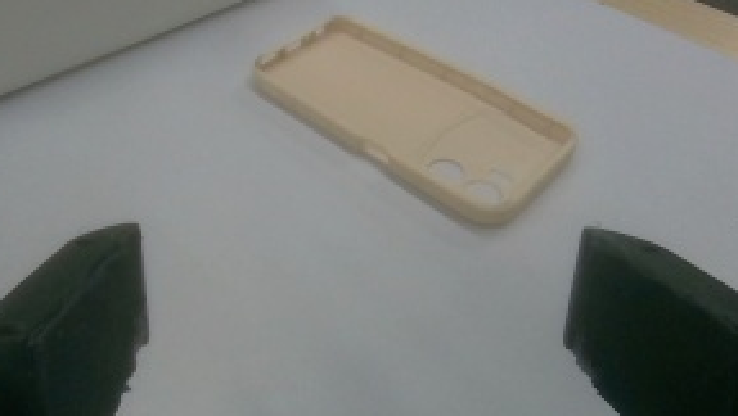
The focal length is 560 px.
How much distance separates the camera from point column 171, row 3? around 330 millimetres
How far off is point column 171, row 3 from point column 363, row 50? around 121 millimetres
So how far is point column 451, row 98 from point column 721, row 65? around 167 millimetres
